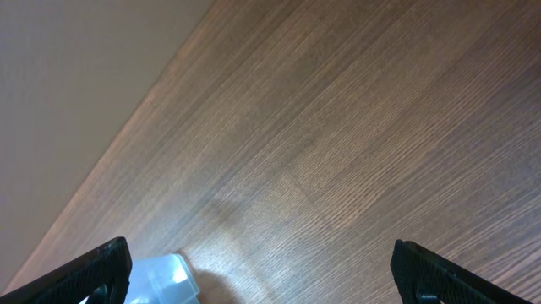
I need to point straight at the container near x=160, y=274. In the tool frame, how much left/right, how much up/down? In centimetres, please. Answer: The in-plane displacement from the gripper axis to the container near x=160, y=274 amounts to 16.6 centimetres to the left and 27.4 centimetres down.
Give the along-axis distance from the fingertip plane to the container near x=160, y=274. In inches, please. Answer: Measured along the approach axis, the fingertips are short of the container near x=160, y=274 by 8.9 inches.
